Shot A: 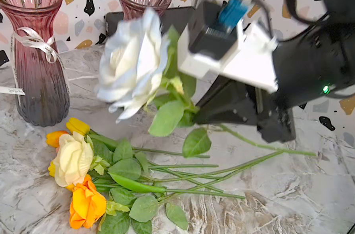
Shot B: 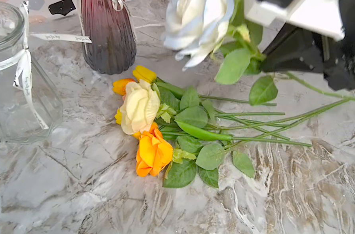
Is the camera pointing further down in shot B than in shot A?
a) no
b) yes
b
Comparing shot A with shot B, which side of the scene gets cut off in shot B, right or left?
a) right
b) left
a
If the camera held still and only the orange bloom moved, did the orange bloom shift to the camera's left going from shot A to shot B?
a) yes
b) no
b
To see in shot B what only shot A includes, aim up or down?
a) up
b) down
a
